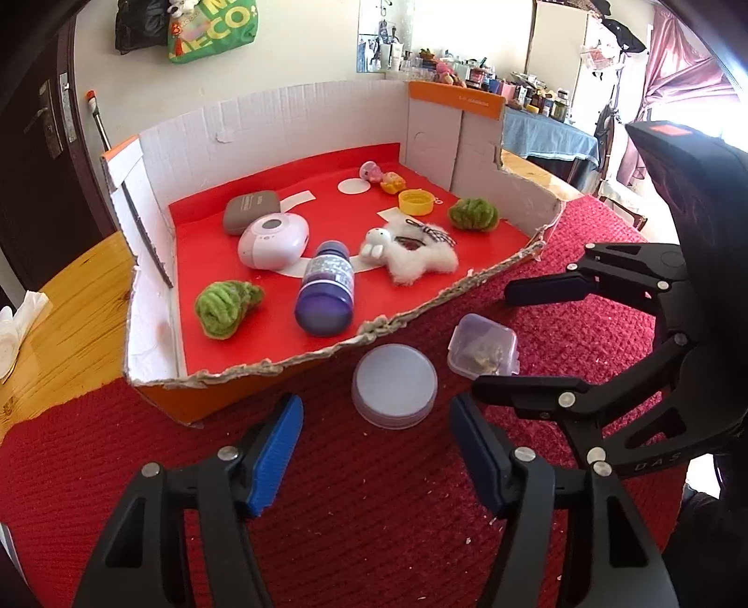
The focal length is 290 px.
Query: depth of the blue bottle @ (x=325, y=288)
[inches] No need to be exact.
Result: roughly 5 in
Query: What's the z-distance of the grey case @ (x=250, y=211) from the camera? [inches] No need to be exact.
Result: roughly 8 in
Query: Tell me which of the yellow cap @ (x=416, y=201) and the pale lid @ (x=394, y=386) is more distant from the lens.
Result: the yellow cap
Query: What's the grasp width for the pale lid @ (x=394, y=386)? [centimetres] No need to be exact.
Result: roughly 4 cm
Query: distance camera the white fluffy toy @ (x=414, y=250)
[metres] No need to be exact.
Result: roughly 0.17 m
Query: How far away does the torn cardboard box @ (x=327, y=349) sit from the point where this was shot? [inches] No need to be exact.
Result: roughly 4 in
